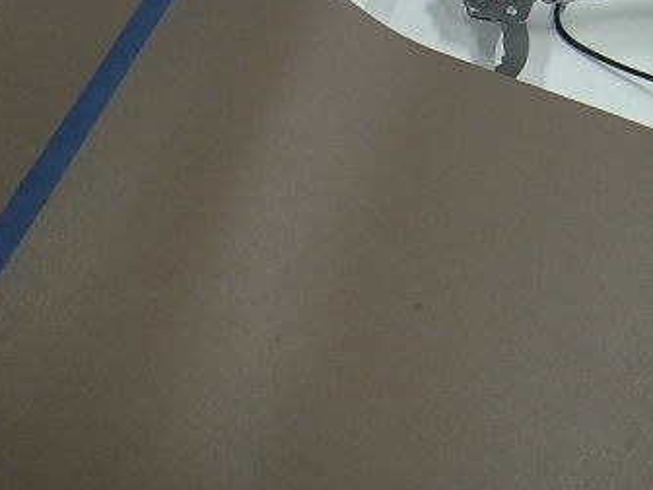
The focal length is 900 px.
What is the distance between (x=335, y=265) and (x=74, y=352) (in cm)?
8.3

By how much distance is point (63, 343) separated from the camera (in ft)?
0.793

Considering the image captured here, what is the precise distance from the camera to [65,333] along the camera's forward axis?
243 mm

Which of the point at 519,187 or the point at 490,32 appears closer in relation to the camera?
the point at 519,187

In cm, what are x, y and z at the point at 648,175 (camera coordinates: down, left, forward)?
(-2.5, -11.6, 33.4)

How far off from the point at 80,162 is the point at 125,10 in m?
0.074

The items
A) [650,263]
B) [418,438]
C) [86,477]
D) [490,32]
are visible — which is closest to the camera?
[86,477]

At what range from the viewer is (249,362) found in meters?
0.252

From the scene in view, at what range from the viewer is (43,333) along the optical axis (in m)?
0.242

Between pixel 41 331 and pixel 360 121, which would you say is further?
pixel 360 121

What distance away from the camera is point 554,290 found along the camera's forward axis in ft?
0.961

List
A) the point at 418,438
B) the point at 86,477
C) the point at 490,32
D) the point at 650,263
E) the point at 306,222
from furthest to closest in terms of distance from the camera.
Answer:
the point at 490,32 → the point at 650,263 → the point at 306,222 → the point at 418,438 → the point at 86,477

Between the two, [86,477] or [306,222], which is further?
[306,222]

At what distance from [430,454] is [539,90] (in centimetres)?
16.1

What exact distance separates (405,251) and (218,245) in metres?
0.059

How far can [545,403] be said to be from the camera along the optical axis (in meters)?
0.267

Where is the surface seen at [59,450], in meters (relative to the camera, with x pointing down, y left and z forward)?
(0.052, 0.067, 0.225)

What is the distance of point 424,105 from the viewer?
0.329 meters

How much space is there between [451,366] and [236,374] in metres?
0.064

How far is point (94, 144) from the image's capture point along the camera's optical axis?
0.930ft

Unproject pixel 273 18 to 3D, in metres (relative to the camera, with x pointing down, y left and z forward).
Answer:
(-0.085, 0.020, 0.336)

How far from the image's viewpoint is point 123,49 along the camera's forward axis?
0.311 meters

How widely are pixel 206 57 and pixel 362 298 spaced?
0.107 metres
